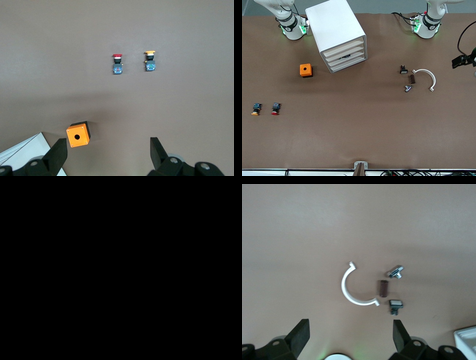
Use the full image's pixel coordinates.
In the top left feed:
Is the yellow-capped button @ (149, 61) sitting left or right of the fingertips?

Right

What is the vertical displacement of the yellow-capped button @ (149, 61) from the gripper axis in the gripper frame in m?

Up: 0.119 metres

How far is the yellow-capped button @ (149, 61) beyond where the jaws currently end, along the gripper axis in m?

0.409 metres

